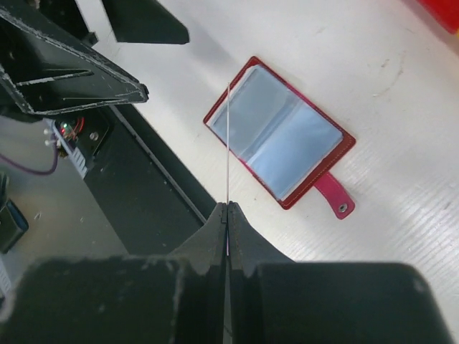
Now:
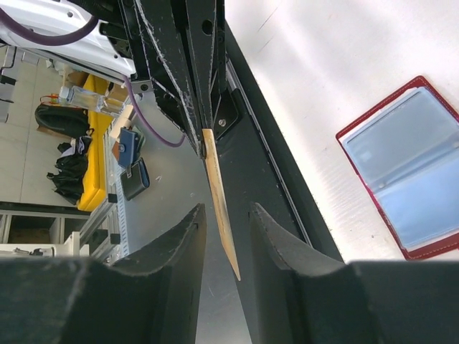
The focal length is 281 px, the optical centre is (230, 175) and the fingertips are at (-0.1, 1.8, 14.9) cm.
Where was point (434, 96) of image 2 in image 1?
[267, 71]
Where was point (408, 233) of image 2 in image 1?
[278, 185]
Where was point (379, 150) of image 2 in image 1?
[240, 125]
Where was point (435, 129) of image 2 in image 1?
[275, 96]
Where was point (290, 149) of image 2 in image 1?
[167, 145]
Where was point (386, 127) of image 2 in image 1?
[241, 103]
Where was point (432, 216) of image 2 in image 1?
[291, 166]
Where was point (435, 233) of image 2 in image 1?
[296, 179]
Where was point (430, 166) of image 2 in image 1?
[279, 127]
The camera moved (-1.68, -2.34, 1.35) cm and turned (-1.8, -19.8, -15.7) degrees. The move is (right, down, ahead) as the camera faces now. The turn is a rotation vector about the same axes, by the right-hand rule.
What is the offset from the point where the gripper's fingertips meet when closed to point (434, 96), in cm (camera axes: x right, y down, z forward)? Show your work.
Match in image 1: (267, 71)
Lens distortion: small, but the shift is too small to rely on once the turn is undone
Depth ≈ 26.2 cm
Right of the camera ≈ 19.3 cm
Down from the camera ≈ -7.5 cm
Offset = (right, down, depth) - fingertips = (19.3, -7.5, 26.2) - (-0.1, 1.8, 14.9) = (19.4, -9.3, 11.3) cm
Is that point where the fingertips would close? no
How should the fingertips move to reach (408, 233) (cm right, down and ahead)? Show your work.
Match in image 1: (278, 185)
Lens distortion: small
Without the rotation = (278, 185) rotated by (1.8, 19.8, 15.7) degrees = (383, 206)
Parallax in y = 206 - 233 = -27 px
Pixels from centre = 206 - 175 = 31 px
Depth = (focal length × move down - pixels from centre × move ahead) / parallax = (281 × (-2.34) - 31 × 1.35) / (-27) = (-657.54 - 41.85) / (-27) = -699.39 / (-27) = 25.9 cm
Right of the camera ≈ 16.6 cm
Down from the camera ≈ 5.4 cm
Offset = (right, down, depth) - fingertips = (16.6, 5.4, 25.9) - (-0.1, 1.8, 14.9) = (16.7, 3.6, 11.0) cm
Is that point where the fingertips would close? no
